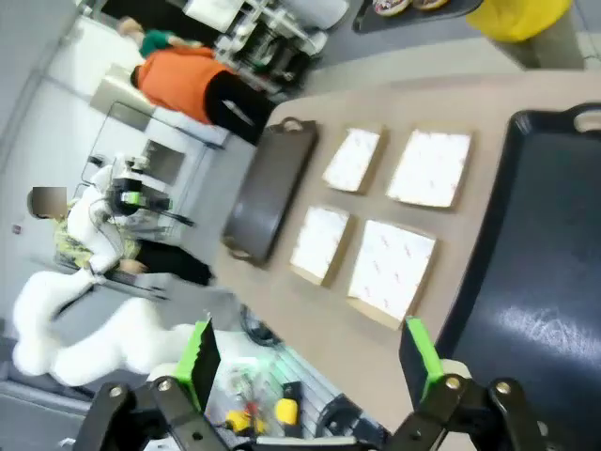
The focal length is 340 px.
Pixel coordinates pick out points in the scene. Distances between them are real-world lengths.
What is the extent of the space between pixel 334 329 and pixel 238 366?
17.98 inches

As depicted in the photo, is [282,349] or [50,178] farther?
[50,178]

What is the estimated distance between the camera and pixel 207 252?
3424mm

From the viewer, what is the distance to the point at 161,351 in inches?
30.38

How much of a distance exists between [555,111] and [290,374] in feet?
2.64

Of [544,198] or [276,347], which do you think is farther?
[276,347]

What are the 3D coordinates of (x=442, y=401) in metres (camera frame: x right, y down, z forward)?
(0.043, 0.051, 0.088)

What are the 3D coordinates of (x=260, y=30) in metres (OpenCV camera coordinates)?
(-0.364, -1.805, 2.655)

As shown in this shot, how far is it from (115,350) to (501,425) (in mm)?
865

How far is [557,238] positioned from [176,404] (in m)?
0.42

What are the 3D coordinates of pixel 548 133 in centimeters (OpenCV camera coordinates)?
(34.2, -13.7, 36.9)

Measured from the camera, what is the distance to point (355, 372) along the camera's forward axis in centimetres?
51.5

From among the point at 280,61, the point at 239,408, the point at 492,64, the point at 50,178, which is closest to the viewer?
the point at 239,408

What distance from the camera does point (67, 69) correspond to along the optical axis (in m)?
2.96

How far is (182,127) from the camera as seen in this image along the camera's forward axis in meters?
3.88

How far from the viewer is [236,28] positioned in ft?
8.69

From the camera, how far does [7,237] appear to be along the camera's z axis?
2977 millimetres

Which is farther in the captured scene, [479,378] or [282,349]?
[282,349]

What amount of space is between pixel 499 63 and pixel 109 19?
409.2 centimetres

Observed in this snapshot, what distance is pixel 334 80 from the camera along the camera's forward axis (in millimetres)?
2491

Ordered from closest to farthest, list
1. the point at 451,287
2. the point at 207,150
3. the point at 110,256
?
the point at 451,287 < the point at 110,256 < the point at 207,150

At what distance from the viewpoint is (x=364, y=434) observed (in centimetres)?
59.5

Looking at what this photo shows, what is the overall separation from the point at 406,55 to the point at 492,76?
1727 mm
